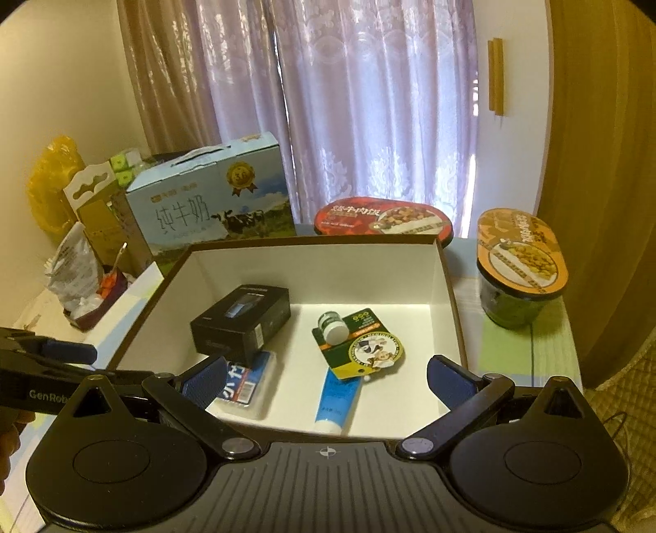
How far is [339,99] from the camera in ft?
3.822

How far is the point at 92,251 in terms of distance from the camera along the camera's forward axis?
95.0cm

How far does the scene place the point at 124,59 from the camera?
120.5 cm

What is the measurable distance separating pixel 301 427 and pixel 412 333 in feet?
0.592

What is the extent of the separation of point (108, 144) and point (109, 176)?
1.246 feet

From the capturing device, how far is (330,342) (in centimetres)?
37.2

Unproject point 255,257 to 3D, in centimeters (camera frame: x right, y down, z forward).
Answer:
(-9.6, -3.3, 40.3)

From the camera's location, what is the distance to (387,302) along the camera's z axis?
418 mm

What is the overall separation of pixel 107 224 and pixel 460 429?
1.319 meters

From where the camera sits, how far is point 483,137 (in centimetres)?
94.5

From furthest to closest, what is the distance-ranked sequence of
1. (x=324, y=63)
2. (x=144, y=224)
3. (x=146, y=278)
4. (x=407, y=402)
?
(x=324, y=63)
(x=146, y=278)
(x=144, y=224)
(x=407, y=402)

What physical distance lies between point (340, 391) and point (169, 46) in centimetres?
181.3

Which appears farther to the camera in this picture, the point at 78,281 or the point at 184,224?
the point at 78,281

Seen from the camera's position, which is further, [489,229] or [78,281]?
[78,281]

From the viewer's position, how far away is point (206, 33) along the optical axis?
3.375 ft

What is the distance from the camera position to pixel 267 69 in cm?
111.2

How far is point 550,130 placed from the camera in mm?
339

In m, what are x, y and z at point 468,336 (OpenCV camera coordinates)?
(0.185, 0.071, 0.365)

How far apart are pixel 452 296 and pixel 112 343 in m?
0.530

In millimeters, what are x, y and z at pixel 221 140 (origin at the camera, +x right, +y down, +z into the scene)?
(-543, -734, 1395)

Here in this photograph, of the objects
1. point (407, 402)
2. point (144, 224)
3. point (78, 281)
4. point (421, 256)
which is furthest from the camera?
point (78, 281)

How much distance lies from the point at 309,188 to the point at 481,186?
0.811m
